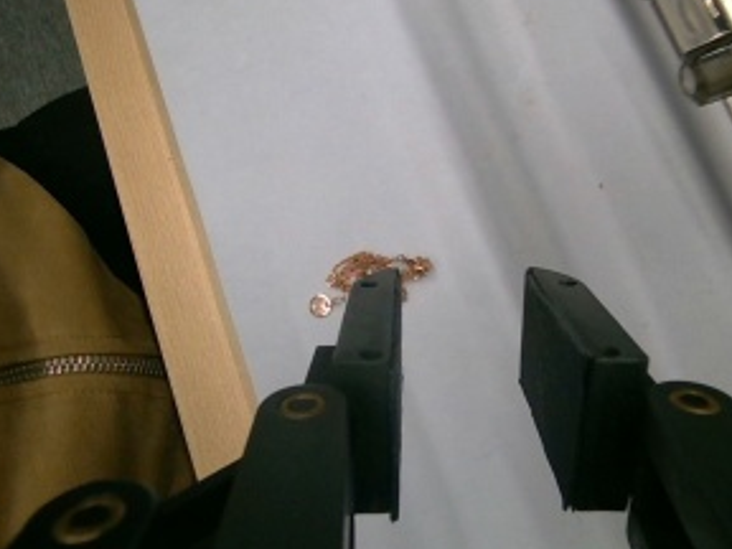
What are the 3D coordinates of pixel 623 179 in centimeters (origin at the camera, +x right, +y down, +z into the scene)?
(8.3, -3.1, 17.1)

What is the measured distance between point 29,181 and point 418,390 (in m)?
0.211

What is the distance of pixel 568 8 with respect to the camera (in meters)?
0.184

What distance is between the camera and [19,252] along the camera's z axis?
0.787 ft

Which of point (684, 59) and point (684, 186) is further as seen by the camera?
point (684, 186)

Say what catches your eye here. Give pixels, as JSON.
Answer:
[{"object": "small copper chain", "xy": [357, 265]}]

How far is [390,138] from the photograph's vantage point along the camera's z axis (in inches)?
7.33

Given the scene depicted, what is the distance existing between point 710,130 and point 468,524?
0.146 m

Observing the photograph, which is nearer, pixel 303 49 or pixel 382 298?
pixel 382 298

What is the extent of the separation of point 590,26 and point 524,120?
41 millimetres

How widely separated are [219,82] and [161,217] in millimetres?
55

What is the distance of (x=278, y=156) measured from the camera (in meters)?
0.191

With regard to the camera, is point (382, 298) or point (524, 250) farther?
point (524, 250)

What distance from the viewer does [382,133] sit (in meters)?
0.187

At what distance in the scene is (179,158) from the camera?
20.1 cm

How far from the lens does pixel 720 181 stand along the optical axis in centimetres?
16.6

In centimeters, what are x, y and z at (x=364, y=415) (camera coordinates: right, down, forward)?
(0.0, 1.9, 7.4)

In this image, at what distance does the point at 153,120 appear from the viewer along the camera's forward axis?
0.731 feet
